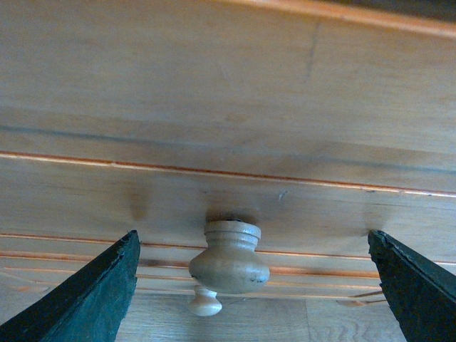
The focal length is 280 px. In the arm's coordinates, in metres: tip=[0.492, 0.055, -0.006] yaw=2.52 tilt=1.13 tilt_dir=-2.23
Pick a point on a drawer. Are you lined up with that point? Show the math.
Drawer: pixel (213, 192)
Going straight down, the gripper lands at: (250, 238)
Offset right in the picture ≈ -0.015 m
Offset up in the picture ≈ 0.000 m
Picture right, in the arm's axes = (cos(yaw), sin(yaw)) = (cos(2.52), sin(2.52)) = (-0.813, 0.582)
Picture up, in the arm's axes = (-sin(yaw), cos(yaw)) = (-0.582, -0.813)
Move = offset right × picture right + offset up × picture up = -0.015 × (-0.813, 0.582) + 0.000 × (-0.582, -0.813) = (0.012, -0.009) m
Goal = tip + move = (0.492, 0.055) + (0.012, -0.009) = (0.504, 0.046) m
Length of the move = √(0.012² + (-0.009)²) = 0.015 m
Lined up (within 0.02 m)? 0.015 < 0.02, so yes
